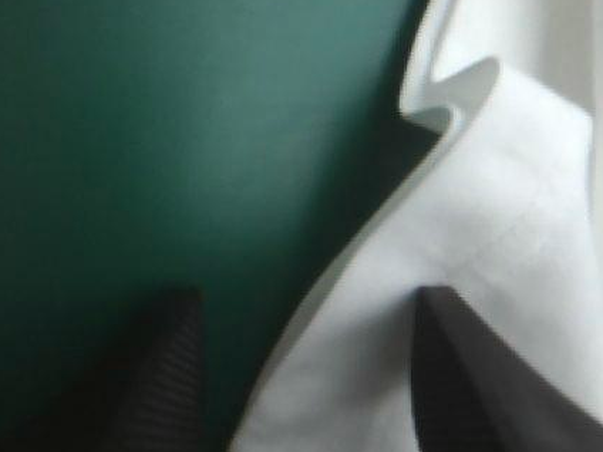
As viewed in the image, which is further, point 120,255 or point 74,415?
point 120,255

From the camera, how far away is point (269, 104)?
0.121 m

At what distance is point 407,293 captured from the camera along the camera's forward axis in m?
0.119

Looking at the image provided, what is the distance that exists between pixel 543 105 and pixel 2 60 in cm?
8.5

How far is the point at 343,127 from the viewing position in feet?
0.410

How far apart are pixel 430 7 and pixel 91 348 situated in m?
0.083

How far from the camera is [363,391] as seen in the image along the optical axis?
0.125 meters

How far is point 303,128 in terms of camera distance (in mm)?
123

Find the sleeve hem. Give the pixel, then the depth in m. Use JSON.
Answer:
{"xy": [339, 417], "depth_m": 0.126}

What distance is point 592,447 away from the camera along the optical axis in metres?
0.075

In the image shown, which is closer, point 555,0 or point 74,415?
point 74,415

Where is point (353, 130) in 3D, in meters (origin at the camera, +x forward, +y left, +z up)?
(0.126, -0.009, 0.017)

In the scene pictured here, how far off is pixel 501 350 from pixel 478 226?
25 mm

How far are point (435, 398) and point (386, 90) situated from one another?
2.12 inches

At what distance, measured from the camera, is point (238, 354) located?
0.127 m

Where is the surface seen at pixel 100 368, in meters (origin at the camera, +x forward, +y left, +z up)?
(0.092, 0.025, -0.018)

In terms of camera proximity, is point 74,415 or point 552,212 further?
point 552,212

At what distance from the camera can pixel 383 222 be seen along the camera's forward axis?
4.47 inches
